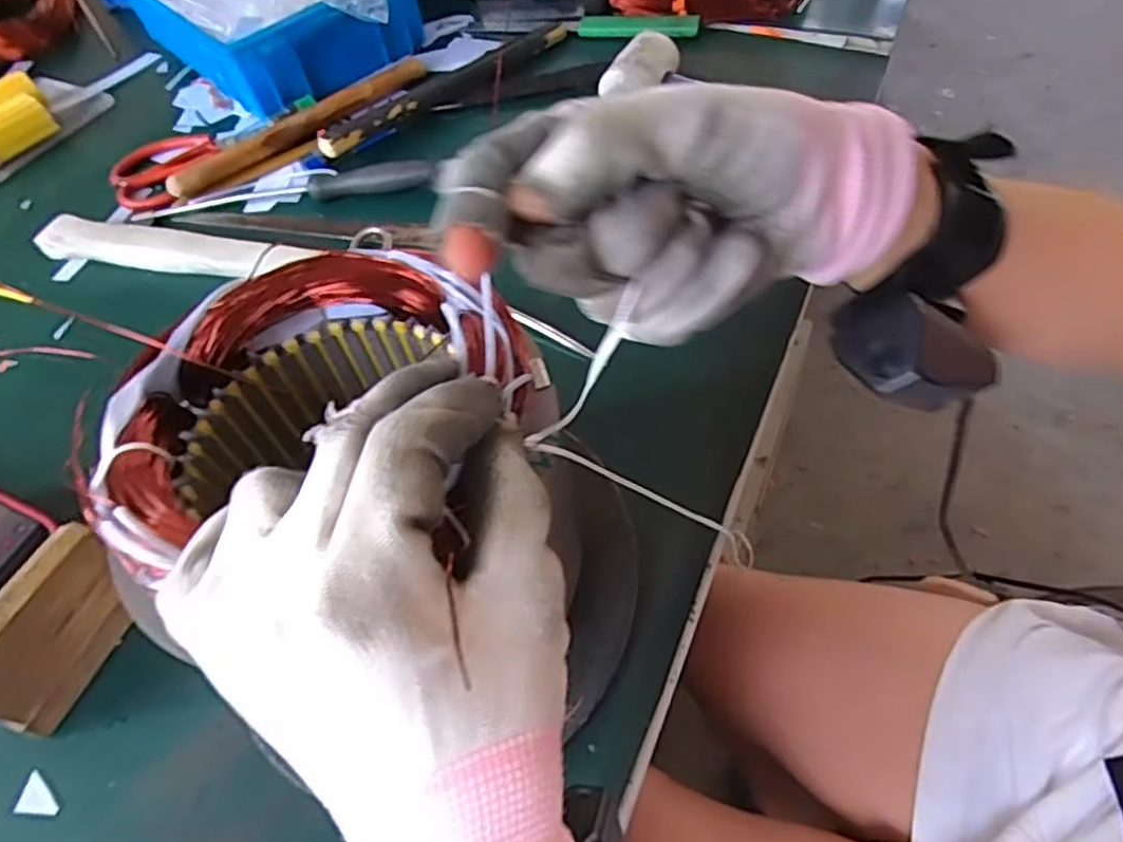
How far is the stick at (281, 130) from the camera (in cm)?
62.9
